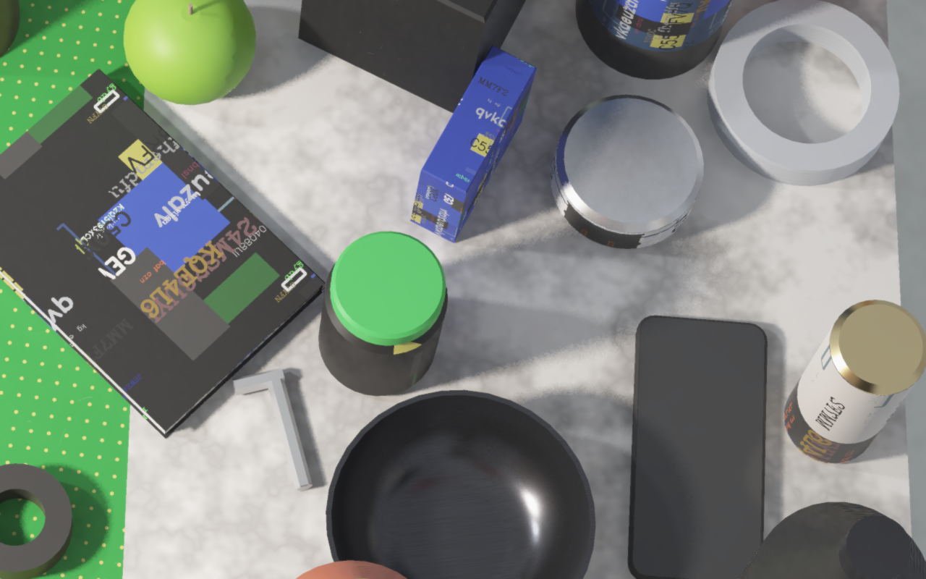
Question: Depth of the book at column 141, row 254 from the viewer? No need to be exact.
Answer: about 1.7 m

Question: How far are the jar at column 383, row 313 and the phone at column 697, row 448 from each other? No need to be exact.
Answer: about 0.2 m

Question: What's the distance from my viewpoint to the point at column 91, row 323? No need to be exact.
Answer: about 1.7 m

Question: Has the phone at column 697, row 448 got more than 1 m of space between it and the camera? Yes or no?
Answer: yes

